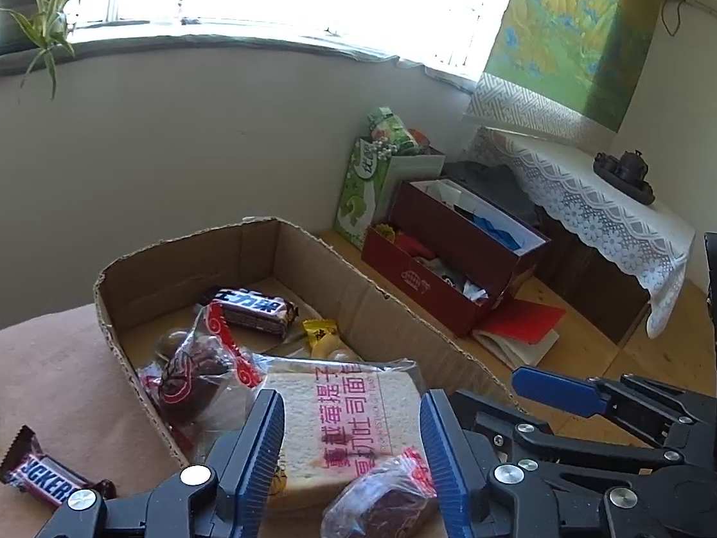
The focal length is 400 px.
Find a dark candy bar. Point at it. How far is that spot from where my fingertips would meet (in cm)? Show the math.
Where the fingertips would meet: at (351, 401), depth ~ 13.1 cm
Dark candy bar: at (243, 307), depth ~ 28.6 cm
Ahead = object depth - fingertip depth = 28.6 - 13.1 = 15.5 cm
Right of the fingertips ~ -8.0 cm
Down from the fingertips ~ -2.8 cm
Total distance = sqrt(ahead**2 + right**2 + down**2) = sqrt(15.5**2 + (-8.0)**2 + (-2.8)**2) = 17.7 cm
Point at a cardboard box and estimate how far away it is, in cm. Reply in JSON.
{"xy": [147, 292], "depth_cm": 27.2}
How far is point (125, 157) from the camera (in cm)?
54.7
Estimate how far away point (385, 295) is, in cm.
27.9
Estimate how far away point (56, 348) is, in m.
0.239
